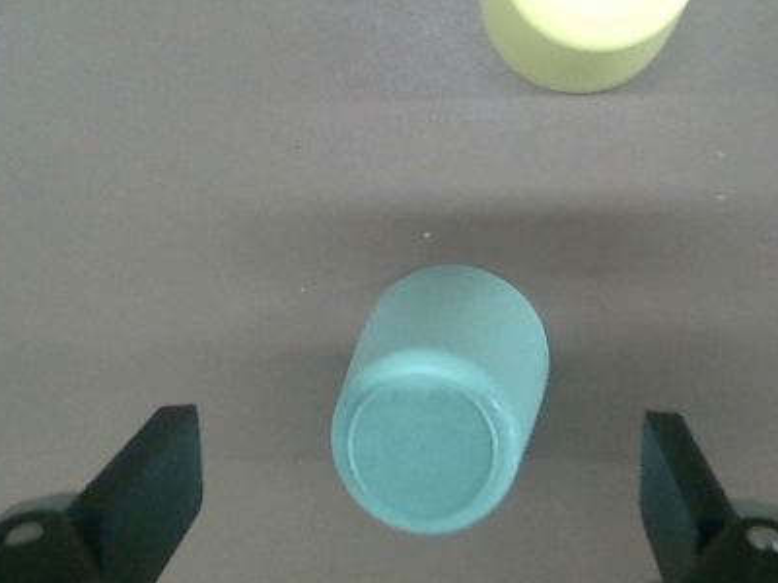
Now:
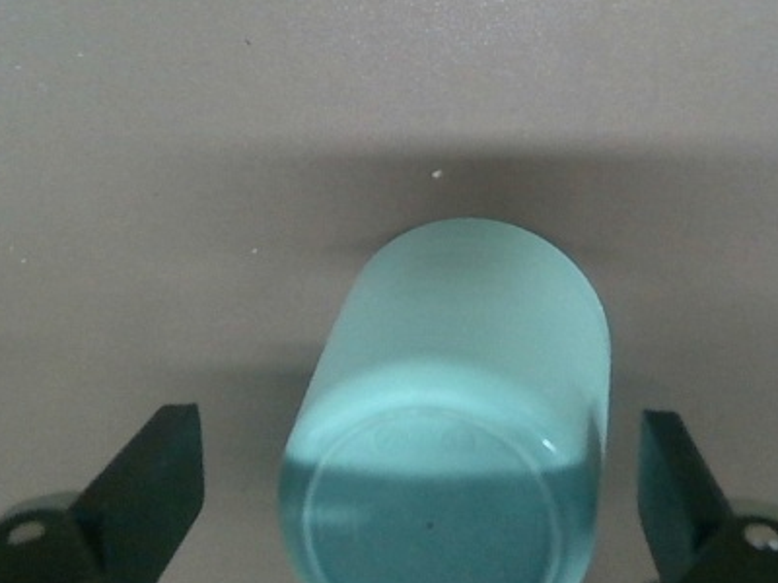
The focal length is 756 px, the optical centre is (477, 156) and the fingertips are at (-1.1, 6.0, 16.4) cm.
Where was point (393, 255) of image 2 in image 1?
[399, 289]
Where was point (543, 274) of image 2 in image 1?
[500, 301]
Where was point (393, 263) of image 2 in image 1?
[399, 294]
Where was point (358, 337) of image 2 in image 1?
[377, 338]
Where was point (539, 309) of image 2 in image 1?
[492, 323]
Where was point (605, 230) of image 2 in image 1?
[544, 269]
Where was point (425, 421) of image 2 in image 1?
[418, 384]
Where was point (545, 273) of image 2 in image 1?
[501, 300]
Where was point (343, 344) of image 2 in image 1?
[367, 343]
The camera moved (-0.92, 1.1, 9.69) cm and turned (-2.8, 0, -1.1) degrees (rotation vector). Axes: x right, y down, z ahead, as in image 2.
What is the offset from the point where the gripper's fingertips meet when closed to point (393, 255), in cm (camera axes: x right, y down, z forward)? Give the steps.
Match in image 1: (399, 289)
Lens distortion: small
With the camera's turn undone = (399, 289) rotated by (2.8, 0, 1.1) degrees = (397, 250)
Shift in y = 250 − 255 = -5 px, too small to triangulate
Estimated depth ≈ 19.1 cm
Right of the camera = (x − centre x) × depth / focal length = (393 − 477) × 19.1 / 756 = -2.1 cm
Down from the camera = (y − centre y) × depth / focal length = (255 − 156) × 19.1 / 756 = 2.5 cm
Offset = (right, down, depth) − fingertips = (-2.1, 2.5, 19.1) − (-1.1, 6.0, 16.4) = (-1.0, -3.5, 2.7) cm
Is that point where the fingertips would close? no
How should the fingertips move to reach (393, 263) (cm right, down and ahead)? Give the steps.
Match in image 1: (399, 294)
Lens distortion: small
With the camera's turn undone = (399, 294) rotated by (2.8, 0, 1.1) degrees = (397, 255)
Shift in y = 255 − 263 = -8 px, too small to triangulate
Estimated depth ≈ 18.5 cm
Right of the camera = (x − centre x) × depth / focal length = (393 − 477) × 18.5 / 756 = -2.1 cm
Down from the camera = (y − centre y) × depth / focal length = (263 − 156) × 18.5 / 756 = 2.6 cm
Offset = (right, down, depth) − fingertips = (-2.1, 2.6, 18.5) − (-1.1, 6.0, 16.4) = (-1.0, -3.4, 2.1) cm
Is that point where the fingertips would close? no
